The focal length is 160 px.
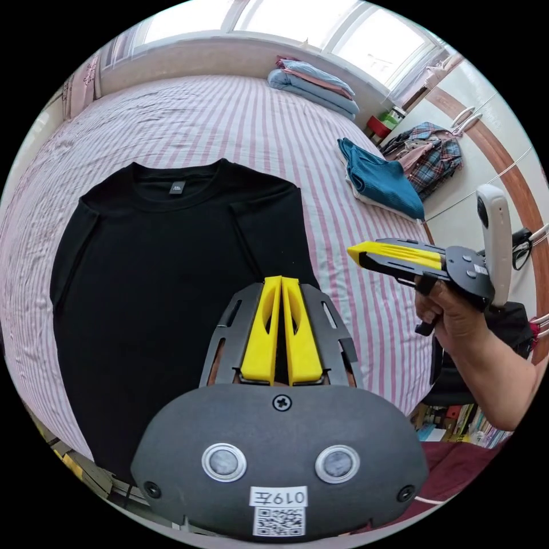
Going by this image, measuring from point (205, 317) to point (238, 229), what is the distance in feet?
0.56

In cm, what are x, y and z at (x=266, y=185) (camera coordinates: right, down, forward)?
(-2.5, -21.0, 32.9)

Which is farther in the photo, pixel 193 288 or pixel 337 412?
pixel 193 288

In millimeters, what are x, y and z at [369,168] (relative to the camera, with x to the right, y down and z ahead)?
(349, -416, 463)

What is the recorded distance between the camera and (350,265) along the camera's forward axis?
35.4 centimetres

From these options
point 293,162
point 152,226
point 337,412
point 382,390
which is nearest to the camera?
point 337,412

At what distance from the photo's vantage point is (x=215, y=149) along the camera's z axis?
33.1 centimetres

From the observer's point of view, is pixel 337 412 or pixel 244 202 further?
pixel 244 202

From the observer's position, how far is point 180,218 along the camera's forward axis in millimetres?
259

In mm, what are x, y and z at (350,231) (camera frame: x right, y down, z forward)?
(191, -123, 384)

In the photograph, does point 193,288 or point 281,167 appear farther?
point 281,167

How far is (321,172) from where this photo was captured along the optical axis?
0.43m

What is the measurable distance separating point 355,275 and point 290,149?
436 mm

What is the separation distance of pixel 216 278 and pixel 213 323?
75mm

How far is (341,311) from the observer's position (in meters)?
0.32

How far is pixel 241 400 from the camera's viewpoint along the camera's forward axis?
1.84 inches

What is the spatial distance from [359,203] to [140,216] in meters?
0.58

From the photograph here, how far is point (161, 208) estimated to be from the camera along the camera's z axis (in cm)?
24.9

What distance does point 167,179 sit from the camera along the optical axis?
0.871 ft

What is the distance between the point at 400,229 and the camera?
0.48 meters

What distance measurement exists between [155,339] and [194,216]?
227 millimetres

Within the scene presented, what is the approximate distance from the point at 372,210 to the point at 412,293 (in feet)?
0.98

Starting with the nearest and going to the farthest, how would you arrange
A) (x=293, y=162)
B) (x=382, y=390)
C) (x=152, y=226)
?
1. (x=152, y=226)
2. (x=382, y=390)
3. (x=293, y=162)
